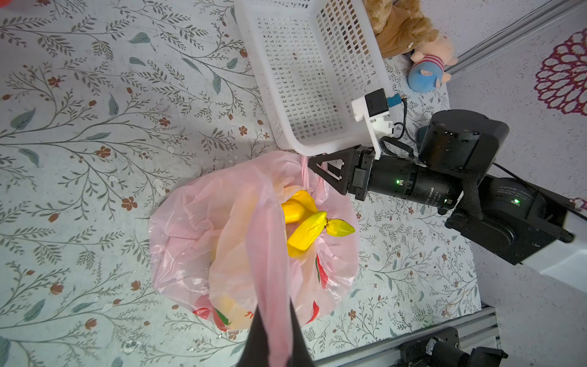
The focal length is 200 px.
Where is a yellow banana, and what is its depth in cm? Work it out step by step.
Location: (339, 228)
Edges: (326, 227), (353, 227)
Apparent size = 353 − 326 = 27 px
Actual size ≈ 4.0 cm
Depth = focal length × actual size ÷ apparent size = 200 × 4.0 ÷ 27 = 29.6 cm
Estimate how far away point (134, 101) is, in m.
0.31
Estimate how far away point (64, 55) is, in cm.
28.4
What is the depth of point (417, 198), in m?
0.27
